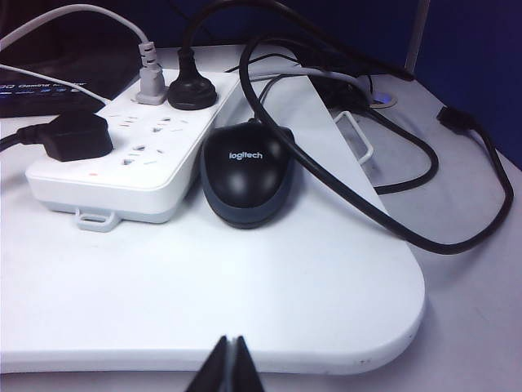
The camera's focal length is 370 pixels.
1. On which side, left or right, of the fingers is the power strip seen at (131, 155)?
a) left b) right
a
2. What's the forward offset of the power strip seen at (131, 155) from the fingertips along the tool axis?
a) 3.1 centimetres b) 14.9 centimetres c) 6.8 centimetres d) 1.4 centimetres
b
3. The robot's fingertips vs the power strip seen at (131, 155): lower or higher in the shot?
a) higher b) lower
b
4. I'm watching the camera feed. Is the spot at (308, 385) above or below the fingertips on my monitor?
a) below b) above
a
